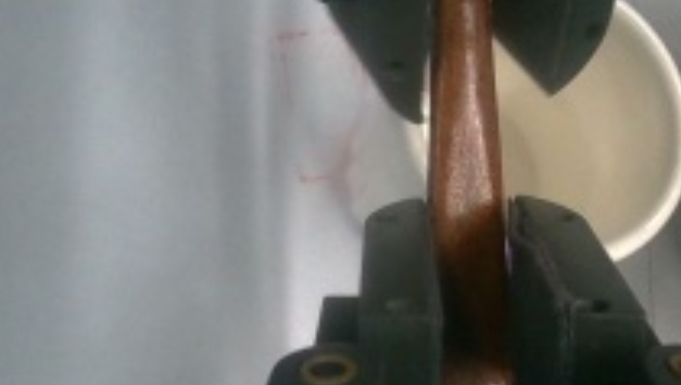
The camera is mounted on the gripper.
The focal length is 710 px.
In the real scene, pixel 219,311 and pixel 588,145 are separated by 0.103m, point to point.
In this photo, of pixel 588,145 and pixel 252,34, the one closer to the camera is pixel 588,145.
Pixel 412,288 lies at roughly 0.078m from the camera.
